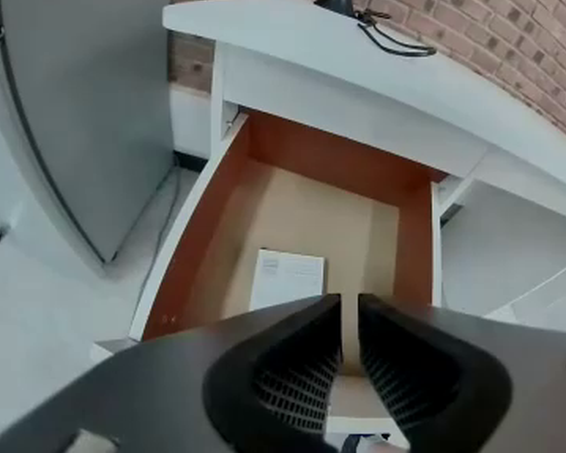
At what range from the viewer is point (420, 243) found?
29.4cm

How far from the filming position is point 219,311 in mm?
317

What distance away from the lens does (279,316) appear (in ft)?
0.309

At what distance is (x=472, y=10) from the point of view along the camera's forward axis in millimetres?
361

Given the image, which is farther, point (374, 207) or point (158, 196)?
point (158, 196)

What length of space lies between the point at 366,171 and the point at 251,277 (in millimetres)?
225

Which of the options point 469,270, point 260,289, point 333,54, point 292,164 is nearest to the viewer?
point 333,54

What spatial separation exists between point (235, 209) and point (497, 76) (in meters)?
0.905

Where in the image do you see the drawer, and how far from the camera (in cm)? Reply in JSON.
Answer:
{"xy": [196, 237], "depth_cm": 28.5}

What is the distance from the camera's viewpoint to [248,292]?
12.86 inches

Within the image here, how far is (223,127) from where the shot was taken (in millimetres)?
270

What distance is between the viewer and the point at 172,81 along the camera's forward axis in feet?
2.560

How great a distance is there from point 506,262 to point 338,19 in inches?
33.70

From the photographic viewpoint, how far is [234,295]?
324mm

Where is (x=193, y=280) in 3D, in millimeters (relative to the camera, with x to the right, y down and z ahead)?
(-117, 71, 320)

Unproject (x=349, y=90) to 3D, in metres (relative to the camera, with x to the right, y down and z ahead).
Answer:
(0.058, -0.127, 0.195)

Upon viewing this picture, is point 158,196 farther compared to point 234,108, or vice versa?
point 158,196

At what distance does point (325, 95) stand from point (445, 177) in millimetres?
213
